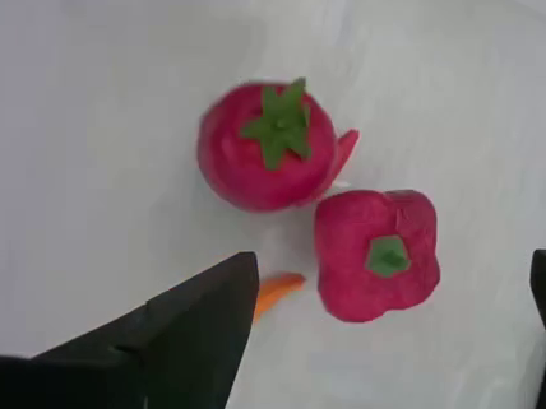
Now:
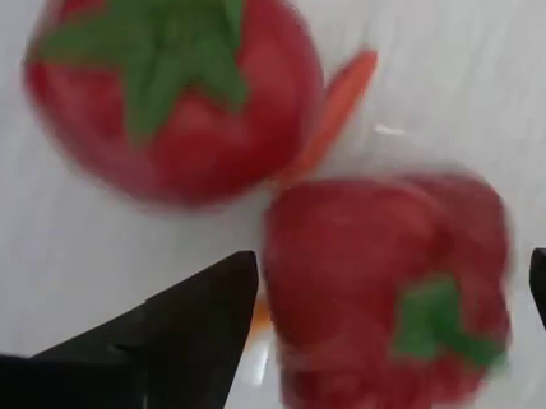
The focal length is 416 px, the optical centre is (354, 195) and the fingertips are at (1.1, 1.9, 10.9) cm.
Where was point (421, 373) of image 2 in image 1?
[381, 283]
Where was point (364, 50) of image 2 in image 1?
[351, 130]
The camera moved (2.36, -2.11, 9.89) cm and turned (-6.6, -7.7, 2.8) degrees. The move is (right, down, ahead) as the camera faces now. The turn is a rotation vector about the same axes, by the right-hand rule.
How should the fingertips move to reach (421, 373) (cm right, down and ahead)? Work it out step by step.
In image 1: (381, 283)
Lens distortion: small
With the camera's turn undone = (381, 283) rotated by (6.6, 7.7, -2.8) degrees = (440, 232)
Shift in y = 232 - 373 = -141 px
Pixels from centre = 232 - 195 = 37 px
Depth = (focal length * move down - pixels from centre * move ahead) / shift = (416 * (-2.11) - 37 * 9.89) / (-141) = (-877.76 - 365.93) / (-141) = -1243.69 / (-141) = 8.8 cm
Right of the camera = (x - centre x) * depth / focal length = (421 - 354) * 8.8 / 416 = 1.4 cm
Down from the camera = (y - centre y) * depth / focal length = (373 - 195) * 8.8 / 416 = 3.8 cm
From the fingertips = (right, down, depth) - fingertips = (1.4, 3.8, 8.8) - (1.1, 1.9, 10.9) = (0.3, 1.9, -2.1) cm
Is that point where the fingertips would close? maybe
